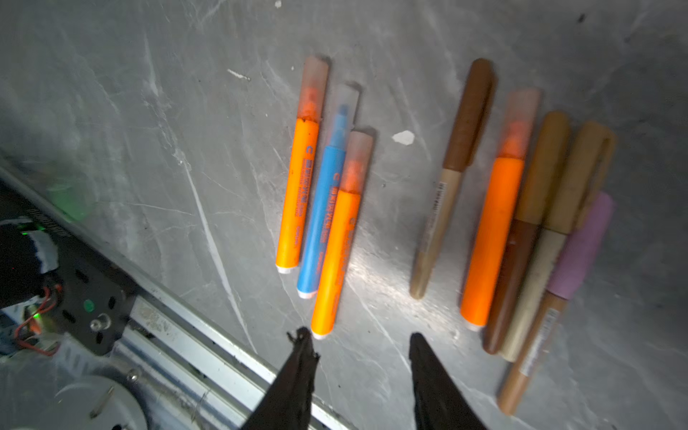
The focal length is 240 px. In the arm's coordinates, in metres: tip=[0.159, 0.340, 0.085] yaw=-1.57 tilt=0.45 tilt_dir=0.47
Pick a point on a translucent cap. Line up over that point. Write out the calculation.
Translucent cap: at (316, 67)
Spot straight below the gripper: (378, 280)
Error right in the image ≈ -0.039 m
Error up in the image ≈ 0.130 m
Image right, in the arm's axes = (cos(yaw), sin(yaw)) = (cos(-1.57), sin(-1.57)) = (0.001, -1.000)
Image up, in the arm's axes = (-sin(yaw), cos(yaw)) = (1.000, 0.001)
Move = error right × image right + error up × image up = -0.039 × (0.001, -1.000) + 0.130 × (1.000, 0.001) = (0.130, 0.039) m
Target = tip + move = (0.159, 0.340) + (0.130, 0.039) = (0.289, 0.379) m
Distance to move = √(0.130² + 0.039²) = 0.136 m
Already lined up (within 0.02 m)? 0.136 ≥ 0.02, so no
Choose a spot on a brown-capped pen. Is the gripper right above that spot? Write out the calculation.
Brown-capped pen: at (481, 82)
Spot straight below the gripper: (378, 280)
Error right in the image ≈ 0.057 m
Error up in the image ≈ 0.113 m
Image right, in the arm's axes = (cos(yaw), sin(yaw)) = (cos(-1.57), sin(-1.57)) = (0.001, -1.000)
Image up, in the arm's axes = (-sin(yaw), cos(yaw)) = (1.000, 0.001)
Move = error right × image right + error up × image up = 0.057 × (0.001, -1.000) + 0.113 × (1.000, 0.001) = (0.113, -0.057) m
Target = tip + move = (0.159, 0.340) + (0.113, -0.057) = (0.272, 0.283) m
Distance to move = √(0.113² + (-0.057)²) = 0.127 m
Lined up (within 0.02 m)? 0.127 ≥ 0.02, so no
